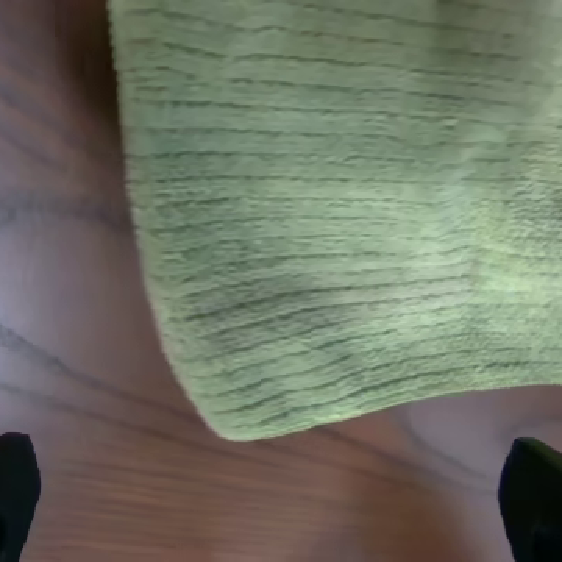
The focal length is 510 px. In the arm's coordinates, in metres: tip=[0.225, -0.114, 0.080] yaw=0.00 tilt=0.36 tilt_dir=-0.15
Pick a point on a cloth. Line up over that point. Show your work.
Cloth: pixel (445, 180)
Going straight down, the gripper lands at: (168, 263)
Offset right in the picture ≈ 0.104 m
Offset up in the picture ≈ 0.019 m
Picture right, in the arm's axes = (cos(yaw), sin(yaw)) = (cos(0.00), sin(0.00)) = (1.000, 0.000)
Picture up, in the arm's axes = (-sin(yaw), cos(yaw)) = (0.000, 1.000)
Move = offset right × picture right + offset up × picture up = 0.104 × (1.000, 0.000) + 0.019 × (0.000, 1.000) = (0.104, 0.019) m
New position = tip + move = (0.225, -0.114) + (0.104, 0.019) = (0.329, -0.095) m
Length of the move = √(0.104² + 0.019²) = 0.106 m
Lined up already (within 0.02 m)? 0.106 ≥ 0.02, so no
